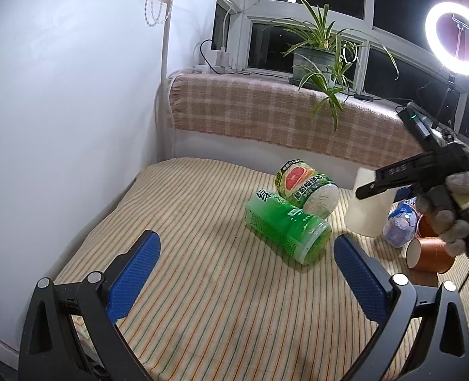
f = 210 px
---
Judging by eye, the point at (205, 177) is 16.8 inches from the camera.
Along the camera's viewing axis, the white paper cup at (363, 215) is 10.5 inches out.
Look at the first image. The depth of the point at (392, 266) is 9.8 inches.
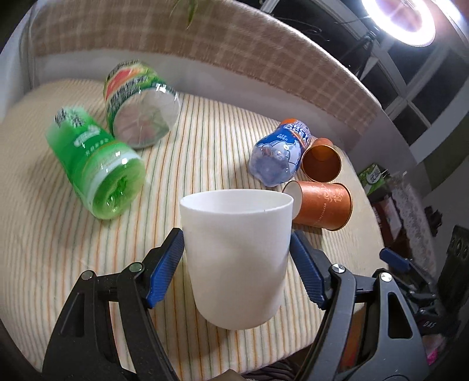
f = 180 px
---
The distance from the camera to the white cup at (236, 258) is 3.3 inches.
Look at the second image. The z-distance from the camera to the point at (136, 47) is 8.1 inches.
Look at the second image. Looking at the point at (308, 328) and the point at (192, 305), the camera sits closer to the point at (192, 305).
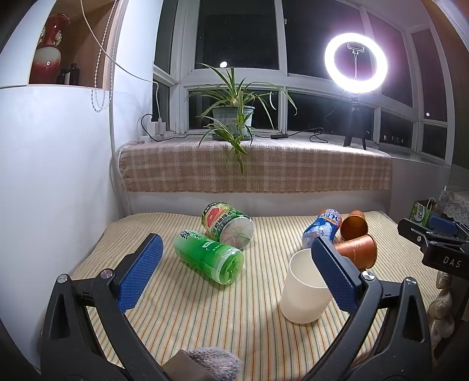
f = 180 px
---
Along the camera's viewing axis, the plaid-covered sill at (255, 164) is 18.7 inches out.
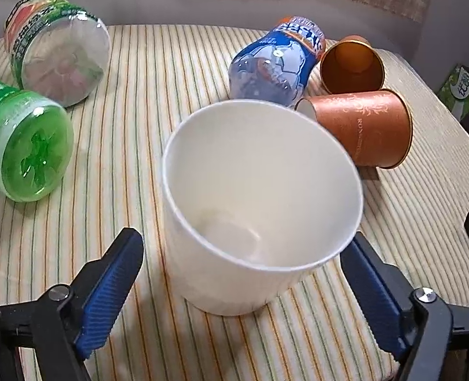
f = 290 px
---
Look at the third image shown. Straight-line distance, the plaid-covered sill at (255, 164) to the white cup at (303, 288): 14.0 inches.
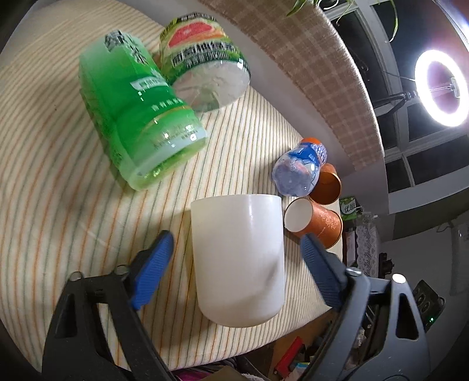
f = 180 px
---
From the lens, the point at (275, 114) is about 12.7 inches away.
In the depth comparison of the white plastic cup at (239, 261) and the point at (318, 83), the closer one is the white plastic cup at (239, 261).
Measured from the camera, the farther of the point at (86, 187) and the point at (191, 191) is the point at (191, 191).
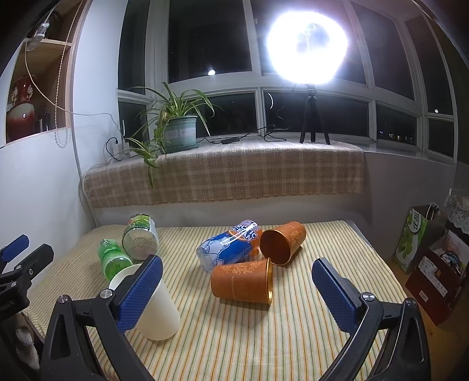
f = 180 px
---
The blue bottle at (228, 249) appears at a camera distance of 11.8 inches.
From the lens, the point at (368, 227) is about 19.2 inches away.
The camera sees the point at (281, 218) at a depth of 19.2 inches.
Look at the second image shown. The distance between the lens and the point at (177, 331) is 4.4 inches.
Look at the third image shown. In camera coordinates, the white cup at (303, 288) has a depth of 6.4 inches.
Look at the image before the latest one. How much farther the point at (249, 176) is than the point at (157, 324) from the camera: 4.7 inches.
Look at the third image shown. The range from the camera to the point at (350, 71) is 18.2 inches.
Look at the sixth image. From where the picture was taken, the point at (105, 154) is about 24.0 inches away.
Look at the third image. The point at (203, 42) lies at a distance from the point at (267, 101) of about 25.0 inches.
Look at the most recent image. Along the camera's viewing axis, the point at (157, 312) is 6.6 inches out.
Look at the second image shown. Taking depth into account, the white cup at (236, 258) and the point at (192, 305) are 3.7 inches apart.
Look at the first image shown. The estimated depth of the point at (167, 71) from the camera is 16.9 inches.
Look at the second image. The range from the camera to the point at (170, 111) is 6.9 inches.
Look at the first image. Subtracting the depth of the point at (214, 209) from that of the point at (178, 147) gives 6.9 inches.
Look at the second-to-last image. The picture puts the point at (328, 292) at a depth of 2.7 inches.
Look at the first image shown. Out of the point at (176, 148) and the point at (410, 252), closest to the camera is the point at (410, 252).
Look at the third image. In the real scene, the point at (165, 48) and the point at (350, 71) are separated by 42.2 inches, point to point.
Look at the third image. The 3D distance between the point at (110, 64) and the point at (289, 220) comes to 27.8 inches.
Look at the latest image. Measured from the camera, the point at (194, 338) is 7.5 inches away.
